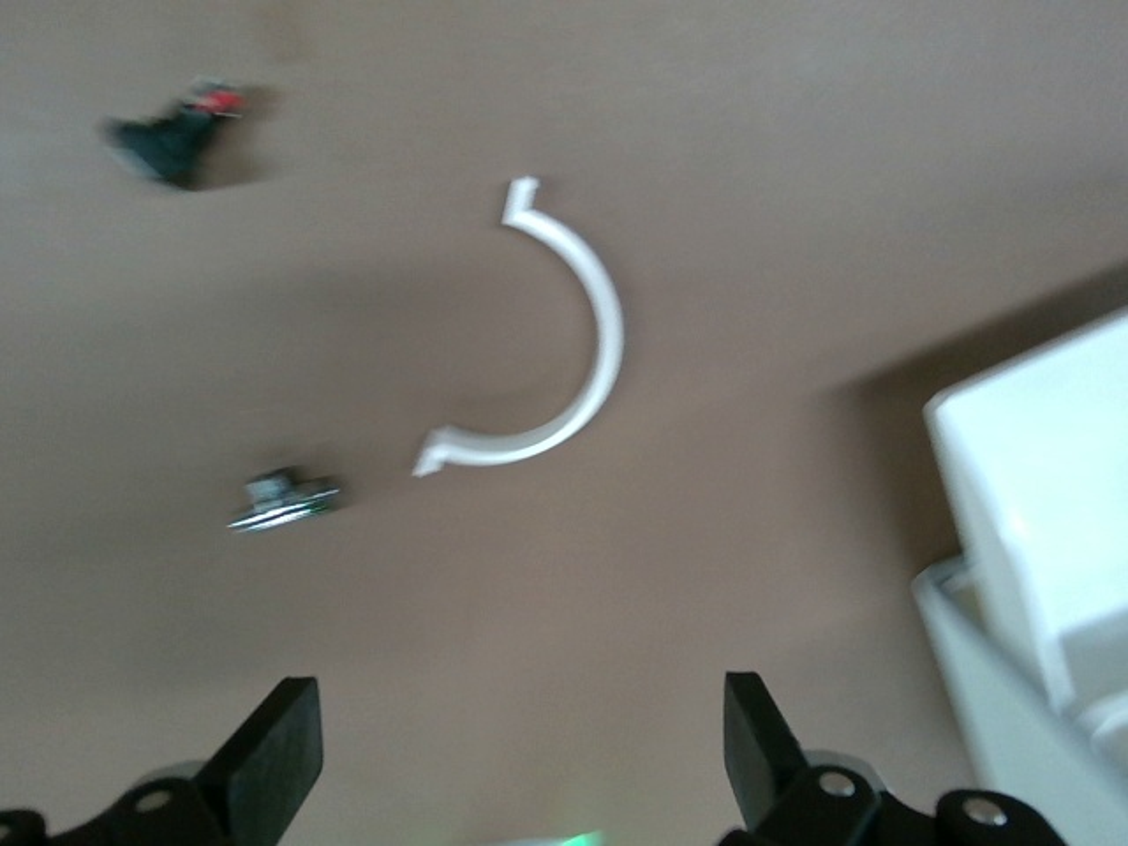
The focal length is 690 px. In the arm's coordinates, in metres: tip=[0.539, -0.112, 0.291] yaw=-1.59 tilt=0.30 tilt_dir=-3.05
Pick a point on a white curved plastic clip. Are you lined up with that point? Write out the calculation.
White curved plastic clip: pixel (448, 445)
Going straight down, the gripper lands at: (535, 353)
Offset right in the image ≈ -0.059 m
Offset up in the image ≈ -0.056 m
Image right, in the arm's axes = (cos(yaw), sin(yaw)) = (cos(-1.59), sin(-1.59)) = (-0.019, -1.000)
Image up, in the arm's axes = (-sin(yaw), cos(yaw)) = (1.000, -0.019)
Move = offset right × image right + offset up × image up = -0.059 × (-0.019, -1.000) + (-0.056) × (1.000, -0.019) = (-0.055, 0.060) m
New position = tip + move = (0.539, -0.112) + (-0.055, 0.060) = (0.484, -0.052) m
Distance to move = √((-0.055)² + 0.060²) = 0.081 m
Lined up (within 0.02 m)? 0.081 ≥ 0.02, so no
